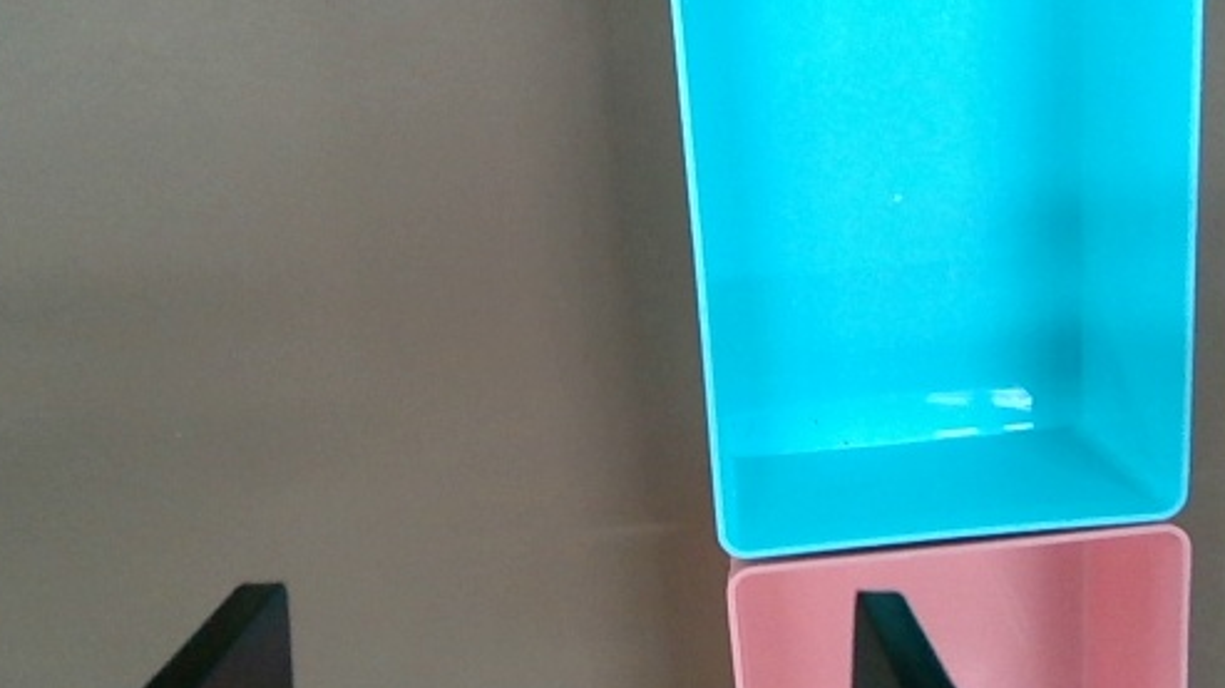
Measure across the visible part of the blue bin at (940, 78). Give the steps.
Physical size ≈ 25.4 cm
Edges: (694, 230), (1196, 187)
Size in pixels = √((1196 - 694)² + (230 - 187)²) = 504 px
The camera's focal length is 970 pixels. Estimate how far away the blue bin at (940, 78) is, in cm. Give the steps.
Depth = focal length × physical size / size in pixels = 970 × 25.4 / 504 = 48.9 cm
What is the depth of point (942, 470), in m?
0.544
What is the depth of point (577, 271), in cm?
55.9
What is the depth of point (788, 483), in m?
0.549
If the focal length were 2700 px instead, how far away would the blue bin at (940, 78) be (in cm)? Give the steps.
Depth = focal length × physical size / size in pixels = 2700 × 25.4 / 504 = 136.1 cm
